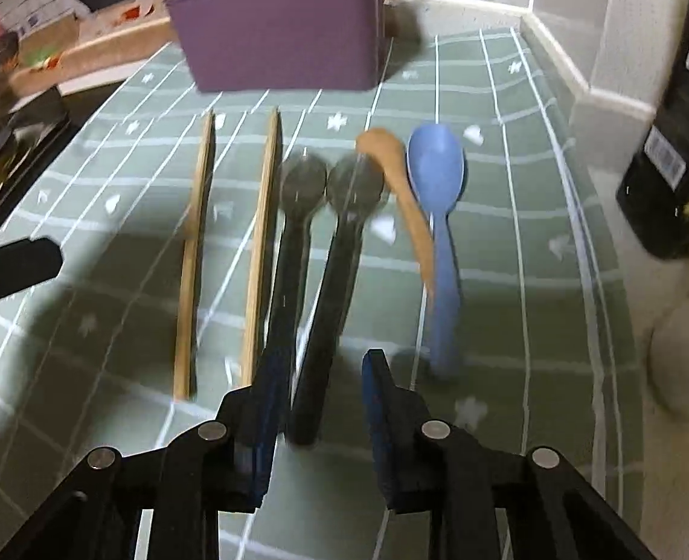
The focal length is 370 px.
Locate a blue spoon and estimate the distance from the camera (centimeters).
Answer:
[438,210], 19.7 centimeters

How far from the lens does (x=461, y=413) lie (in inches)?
5.42

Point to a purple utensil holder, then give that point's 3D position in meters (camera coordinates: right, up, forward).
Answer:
[282, 29], at (-0.047, 0.198, 0.243)

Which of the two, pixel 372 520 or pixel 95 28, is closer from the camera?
pixel 372 520

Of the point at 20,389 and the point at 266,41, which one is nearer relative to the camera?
the point at 20,389

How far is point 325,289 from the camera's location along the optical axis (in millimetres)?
176

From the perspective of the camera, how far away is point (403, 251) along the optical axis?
188 millimetres

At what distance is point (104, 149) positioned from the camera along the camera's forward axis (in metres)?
0.275

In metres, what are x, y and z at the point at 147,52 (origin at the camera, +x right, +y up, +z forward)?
(-0.278, 0.324, 0.401)

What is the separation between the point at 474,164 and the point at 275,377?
0.190 metres

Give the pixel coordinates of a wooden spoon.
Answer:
(401, 192)

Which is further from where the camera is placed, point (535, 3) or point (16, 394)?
point (535, 3)

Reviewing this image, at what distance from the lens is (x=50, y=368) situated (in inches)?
6.21

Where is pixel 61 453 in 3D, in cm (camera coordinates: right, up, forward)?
(-14.0, -9.0, 13.1)

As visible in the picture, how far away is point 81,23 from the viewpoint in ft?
1.197

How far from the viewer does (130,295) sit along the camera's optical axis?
183 millimetres

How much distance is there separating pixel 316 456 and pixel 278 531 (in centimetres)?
3.5

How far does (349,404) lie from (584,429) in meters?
0.103

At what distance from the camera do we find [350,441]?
13.7 cm

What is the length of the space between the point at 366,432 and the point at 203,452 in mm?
84
